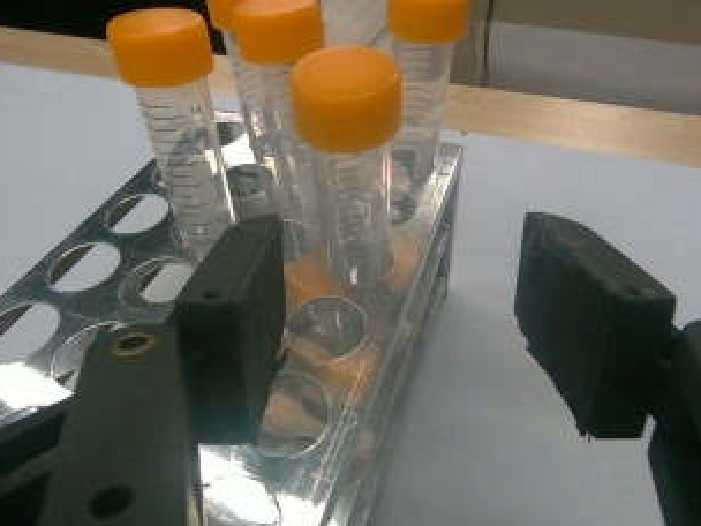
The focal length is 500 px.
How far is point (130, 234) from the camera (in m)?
0.145
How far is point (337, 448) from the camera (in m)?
0.100
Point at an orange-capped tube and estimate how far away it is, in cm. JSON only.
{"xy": [347, 77], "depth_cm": 9.0}
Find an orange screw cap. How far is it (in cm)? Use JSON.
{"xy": [280, 17], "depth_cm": 11.2}
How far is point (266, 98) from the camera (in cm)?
12.8
